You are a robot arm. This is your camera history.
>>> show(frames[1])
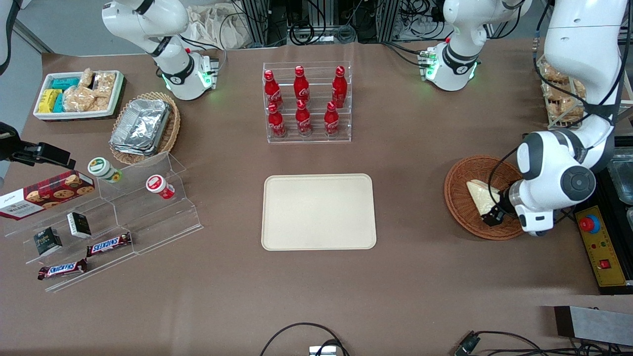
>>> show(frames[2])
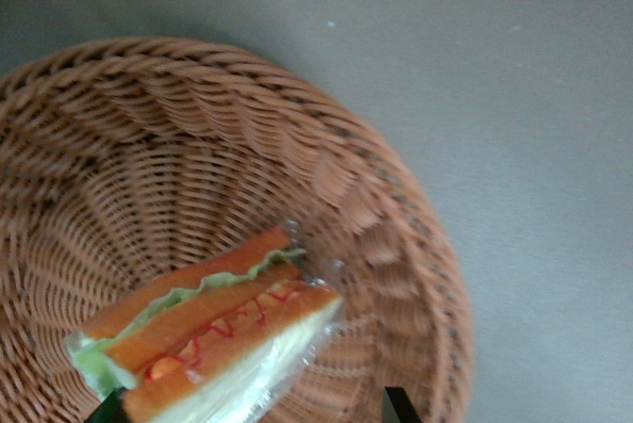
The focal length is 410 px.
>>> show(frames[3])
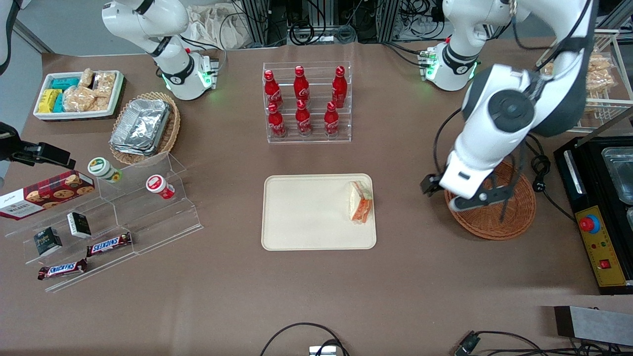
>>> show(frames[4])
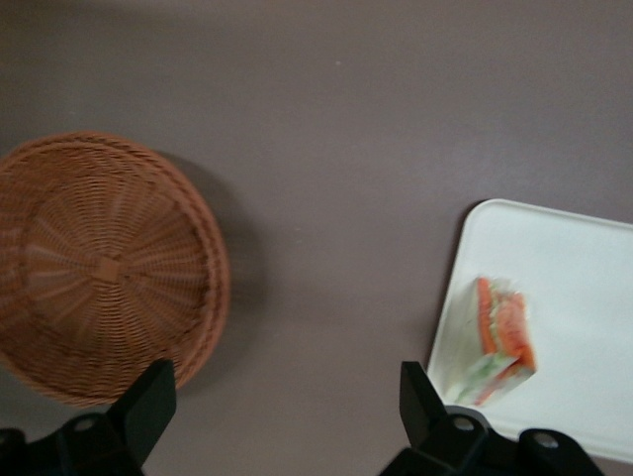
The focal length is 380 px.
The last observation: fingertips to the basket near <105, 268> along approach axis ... 27.2 cm
